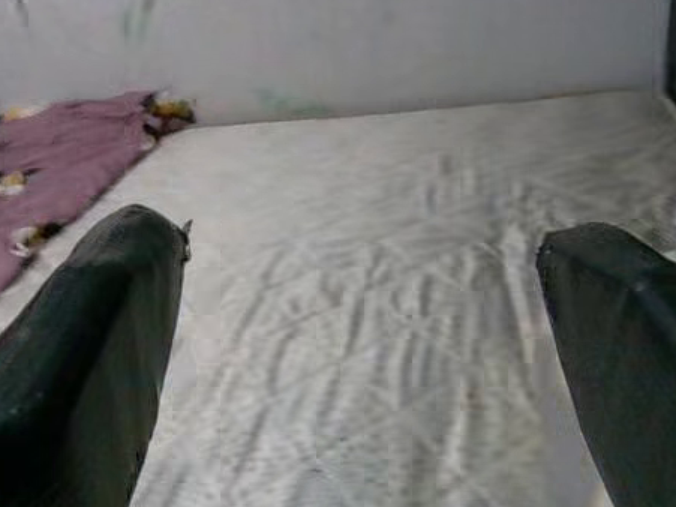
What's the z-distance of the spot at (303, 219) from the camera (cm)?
about 98.5 centimetres

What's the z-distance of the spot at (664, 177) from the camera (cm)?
about 90.7 centimetres

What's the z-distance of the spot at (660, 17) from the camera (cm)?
about 112.7 centimetres

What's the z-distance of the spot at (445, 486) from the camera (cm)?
about 54.5 centimetres

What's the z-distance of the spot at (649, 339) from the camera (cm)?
about 7.3 centimetres

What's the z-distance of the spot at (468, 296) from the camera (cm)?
about 76.0 centimetres

